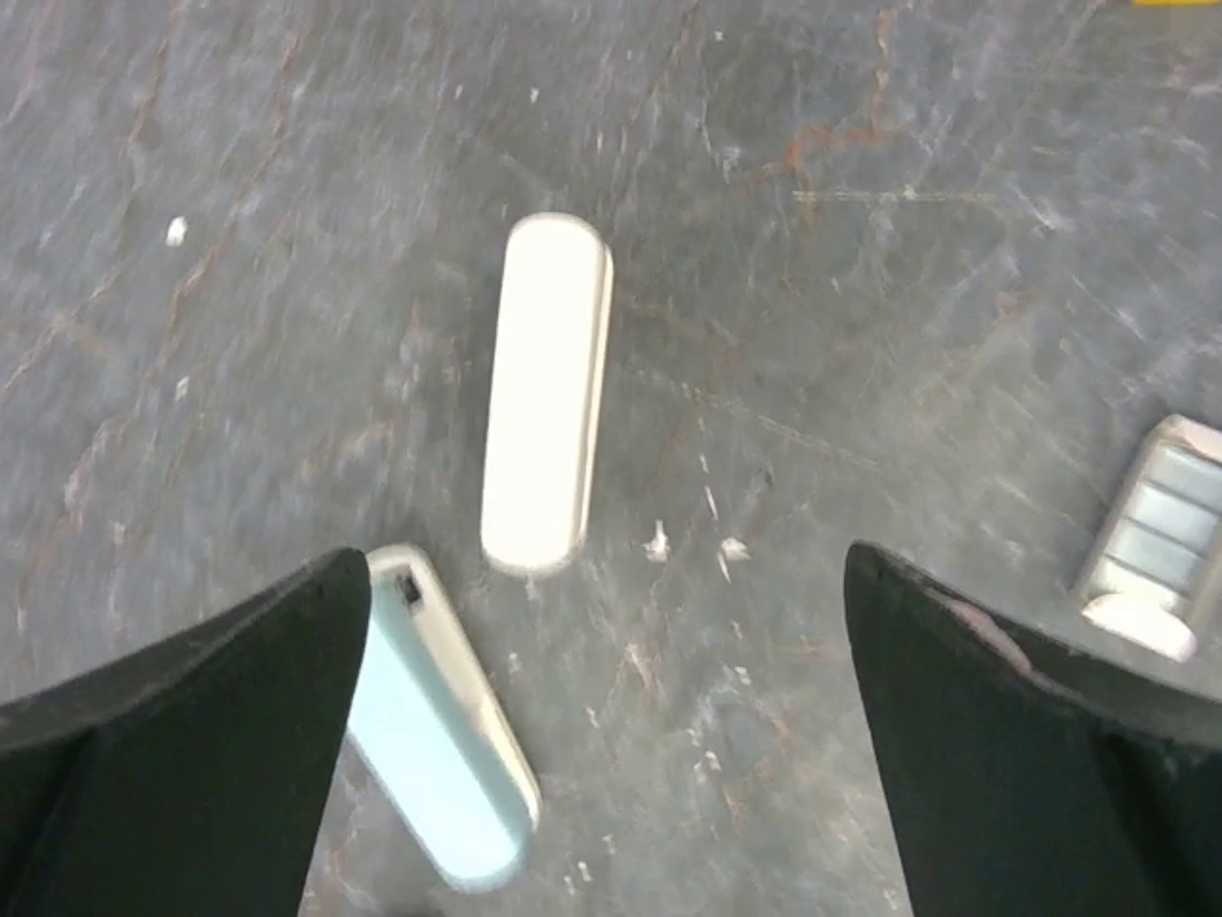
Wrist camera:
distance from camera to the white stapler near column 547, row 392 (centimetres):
23.8
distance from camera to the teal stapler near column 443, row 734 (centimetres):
24.1
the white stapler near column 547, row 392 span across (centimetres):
3.2
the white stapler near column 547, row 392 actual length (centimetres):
10.5
